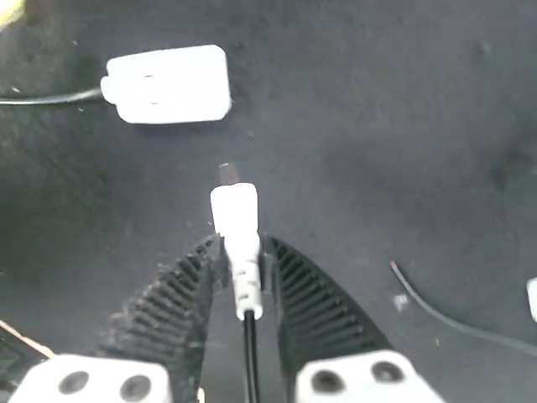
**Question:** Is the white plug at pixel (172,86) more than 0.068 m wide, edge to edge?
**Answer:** No.

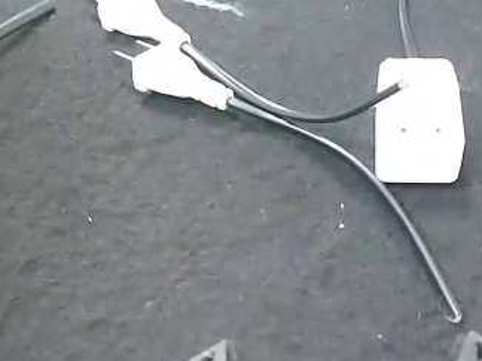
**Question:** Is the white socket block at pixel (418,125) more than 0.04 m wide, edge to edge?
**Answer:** No.

